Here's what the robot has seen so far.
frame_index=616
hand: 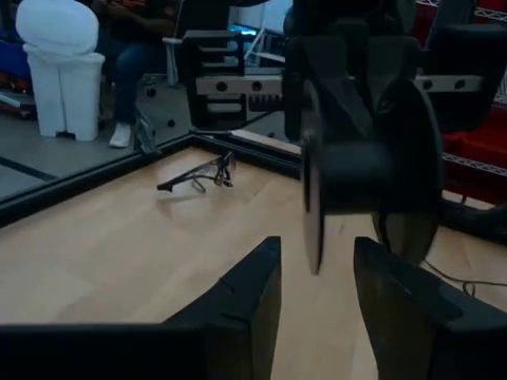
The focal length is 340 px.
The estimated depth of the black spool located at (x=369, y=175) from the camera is 4 inches.
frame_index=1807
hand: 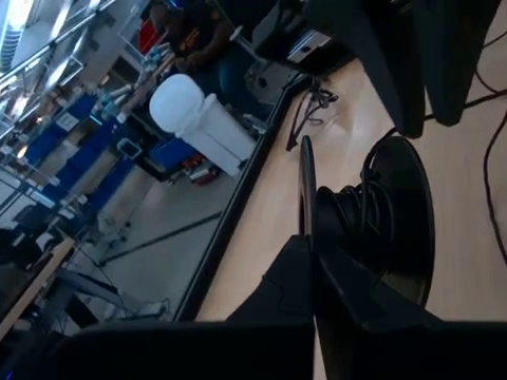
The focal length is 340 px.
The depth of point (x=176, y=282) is 98 inches.
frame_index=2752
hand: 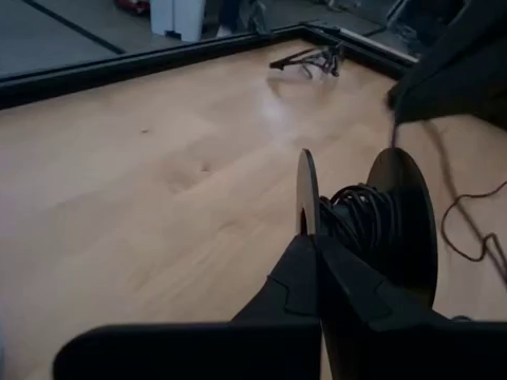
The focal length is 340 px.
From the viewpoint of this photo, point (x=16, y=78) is 12 inches away.
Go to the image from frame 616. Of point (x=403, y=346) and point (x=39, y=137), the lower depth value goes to point (x=403, y=346).
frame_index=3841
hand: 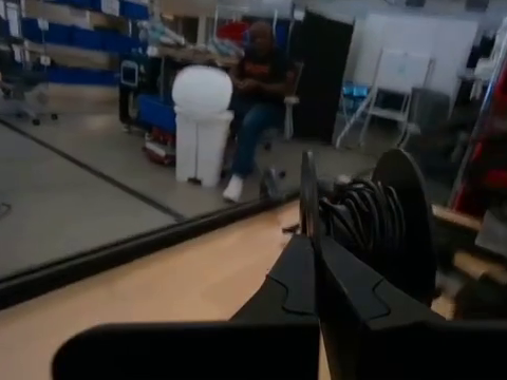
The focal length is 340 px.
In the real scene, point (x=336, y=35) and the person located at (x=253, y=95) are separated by 67 inches, point to point.
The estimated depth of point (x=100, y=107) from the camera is 197 inches.
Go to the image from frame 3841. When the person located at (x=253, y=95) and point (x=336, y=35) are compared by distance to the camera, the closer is the person located at (x=253, y=95).
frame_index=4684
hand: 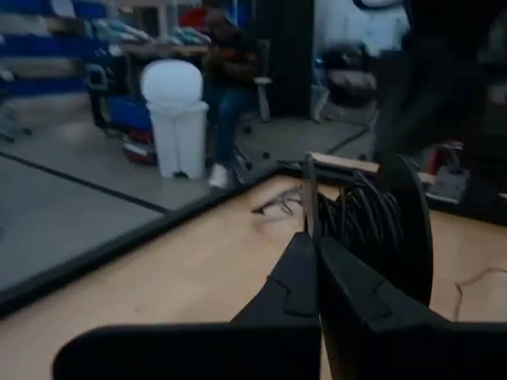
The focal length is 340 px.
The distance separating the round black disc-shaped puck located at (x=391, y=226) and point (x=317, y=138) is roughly 144 inches.
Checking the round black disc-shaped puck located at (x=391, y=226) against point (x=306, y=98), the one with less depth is the round black disc-shaped puck located at (x=391, y=226).
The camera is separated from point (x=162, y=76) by 102 inches.
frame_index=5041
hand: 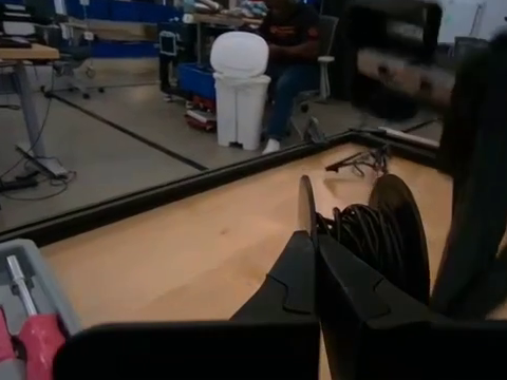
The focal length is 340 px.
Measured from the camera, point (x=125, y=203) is 15 inches away.
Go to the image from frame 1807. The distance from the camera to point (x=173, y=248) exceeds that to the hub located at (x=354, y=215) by 112 inches.
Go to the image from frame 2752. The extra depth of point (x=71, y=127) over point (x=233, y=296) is 4 inches.
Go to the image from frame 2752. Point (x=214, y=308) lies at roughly 8 inches from the camera.
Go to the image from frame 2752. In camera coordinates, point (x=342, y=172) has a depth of 13 inches.
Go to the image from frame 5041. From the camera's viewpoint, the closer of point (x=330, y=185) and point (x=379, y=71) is point (x=379, y=71).
